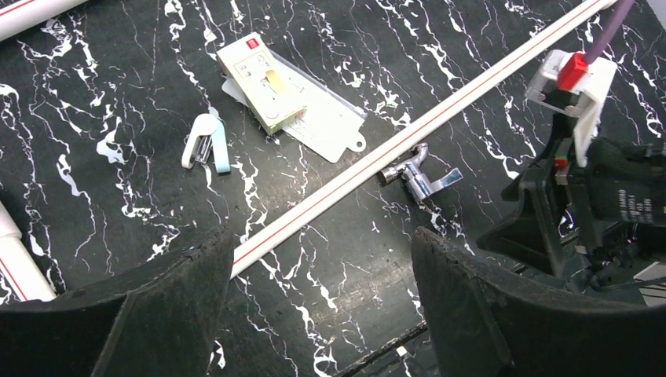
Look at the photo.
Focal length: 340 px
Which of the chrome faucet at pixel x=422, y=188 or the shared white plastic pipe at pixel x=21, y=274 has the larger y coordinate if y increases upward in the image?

the chrome faucet

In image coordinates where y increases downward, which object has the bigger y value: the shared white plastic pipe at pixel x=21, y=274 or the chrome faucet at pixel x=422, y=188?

the shared white plastic pipe

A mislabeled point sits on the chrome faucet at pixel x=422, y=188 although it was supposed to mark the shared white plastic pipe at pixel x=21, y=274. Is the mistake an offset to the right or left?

right

